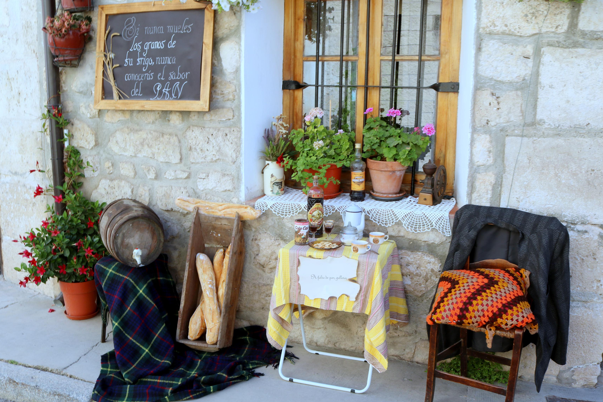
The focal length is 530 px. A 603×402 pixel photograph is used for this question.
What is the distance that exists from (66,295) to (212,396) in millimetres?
1587

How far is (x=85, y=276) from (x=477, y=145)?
2810mm

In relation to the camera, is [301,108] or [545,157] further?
[301,108]

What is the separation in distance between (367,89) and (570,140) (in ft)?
4.33

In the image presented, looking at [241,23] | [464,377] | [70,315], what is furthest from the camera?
[70,315]

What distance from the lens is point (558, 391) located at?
2.98 metres

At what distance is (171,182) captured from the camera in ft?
12.0

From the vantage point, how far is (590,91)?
8.98ft

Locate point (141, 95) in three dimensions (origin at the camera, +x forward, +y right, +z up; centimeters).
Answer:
(360, -109, 72)

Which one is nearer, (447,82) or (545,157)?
(545,157)

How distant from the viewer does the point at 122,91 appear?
3661 millimetres

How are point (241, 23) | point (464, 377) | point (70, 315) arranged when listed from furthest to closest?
point (70, 315)
point (241, 23)
point (464, 377)

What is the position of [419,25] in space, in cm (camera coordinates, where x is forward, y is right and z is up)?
(339, 76, 113)

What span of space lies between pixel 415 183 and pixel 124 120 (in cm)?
208

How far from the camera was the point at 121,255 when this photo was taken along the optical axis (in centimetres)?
331

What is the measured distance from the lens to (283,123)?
3.61 metres

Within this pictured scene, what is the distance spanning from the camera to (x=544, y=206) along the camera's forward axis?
2.89m

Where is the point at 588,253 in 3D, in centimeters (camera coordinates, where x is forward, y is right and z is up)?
(286, 156, -28)

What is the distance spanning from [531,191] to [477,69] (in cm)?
74

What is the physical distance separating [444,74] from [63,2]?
103 inches

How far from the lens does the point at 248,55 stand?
10.8 ft

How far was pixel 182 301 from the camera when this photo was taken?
339 cm

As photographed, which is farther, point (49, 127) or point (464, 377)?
point (49, 127)
